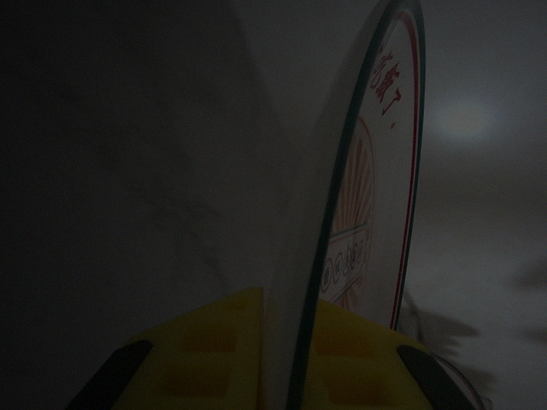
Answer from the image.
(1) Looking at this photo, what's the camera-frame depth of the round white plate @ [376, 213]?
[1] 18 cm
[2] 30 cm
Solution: [1] 18 cm
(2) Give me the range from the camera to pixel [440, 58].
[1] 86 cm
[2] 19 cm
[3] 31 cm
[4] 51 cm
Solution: [3] 31 cm
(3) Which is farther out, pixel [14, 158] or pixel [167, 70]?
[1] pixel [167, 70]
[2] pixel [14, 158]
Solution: [1] pixel [167, 70]
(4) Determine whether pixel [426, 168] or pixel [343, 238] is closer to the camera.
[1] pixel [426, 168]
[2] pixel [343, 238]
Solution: [2] pixel [343, 238]
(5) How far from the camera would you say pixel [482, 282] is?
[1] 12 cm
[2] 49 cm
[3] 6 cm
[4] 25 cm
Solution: [2] 49 cm
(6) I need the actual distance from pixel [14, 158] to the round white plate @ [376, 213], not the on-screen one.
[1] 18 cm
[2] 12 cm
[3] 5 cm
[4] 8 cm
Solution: [1] 18 cm
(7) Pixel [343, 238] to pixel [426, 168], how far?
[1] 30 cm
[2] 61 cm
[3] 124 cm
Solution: [1] 30 cm
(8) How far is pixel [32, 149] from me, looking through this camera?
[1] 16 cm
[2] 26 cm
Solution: [1] 16 cm
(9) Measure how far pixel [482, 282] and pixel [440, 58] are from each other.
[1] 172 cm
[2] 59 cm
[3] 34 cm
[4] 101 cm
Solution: [3] 34 cm
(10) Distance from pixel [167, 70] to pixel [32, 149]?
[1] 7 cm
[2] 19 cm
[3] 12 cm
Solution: [3] 12 cm
